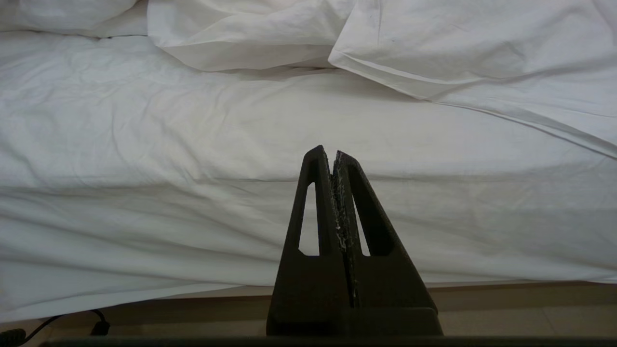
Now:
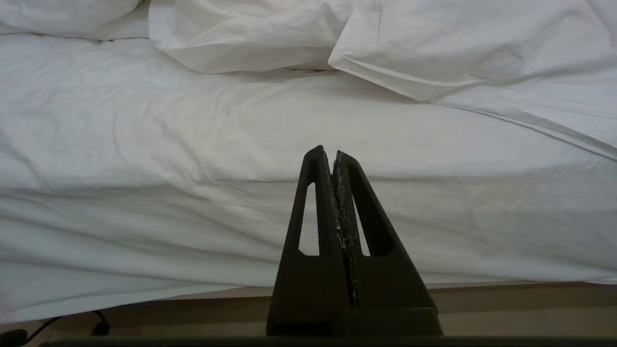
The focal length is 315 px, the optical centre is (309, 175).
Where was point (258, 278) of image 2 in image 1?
[258, 277]
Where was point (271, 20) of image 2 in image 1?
[270, 18]
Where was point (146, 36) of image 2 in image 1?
[145, 34]
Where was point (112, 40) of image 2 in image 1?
[110, 37]
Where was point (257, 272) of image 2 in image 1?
[257, 271]
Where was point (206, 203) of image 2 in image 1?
[205, 202]
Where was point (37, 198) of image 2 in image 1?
[36, 197]
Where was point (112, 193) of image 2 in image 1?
[111, 192]
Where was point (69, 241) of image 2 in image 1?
[67, 240]
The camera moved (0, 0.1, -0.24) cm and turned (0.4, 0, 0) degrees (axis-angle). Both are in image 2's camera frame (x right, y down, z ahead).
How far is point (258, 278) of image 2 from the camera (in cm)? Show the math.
Match in image 1: (258, 277)
Lens distortion: small
Corrected for the turn = (258, 277) rotated by (-0.4, 0, 0) degrees = (258, 279)
Shift in y = 279 - 278 = 1 px, too small to triangulate
Estimated depth ≈ 47.4 cm
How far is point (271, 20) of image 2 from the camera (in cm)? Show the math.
Match in image 1: (270, 18)
Lens distortion: small
Corrected for the turn = (270, 18) rotated by (-0.4, 0, 0) degrees = (270, 21)
Shift in x = 270 - 271 = -1 px, too small to triangulate
Estimated depth ≈ 37.8 cm
